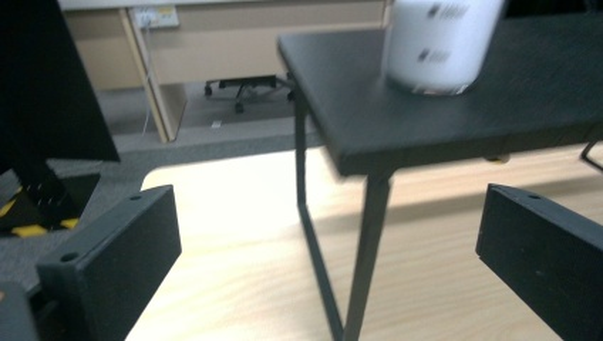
The point at (110, 107) has a depth from the camera of 6.6 ft.
The point at (243, 114) has a depth from the camera of 6.3 ft.
The point at (101, 189) has a depth from the camera of 4.4 ft.
The point at (185, 223) has a depth from the camera of 1.2 ft.
The point at (172, 20) has a depth from the camera of 4.4 ft.
The point at (295, 210) has a depth from the camera of 1.2 ft.
From the viewpoint of this photo, the point at (329, 260) is 1.1 ft away.
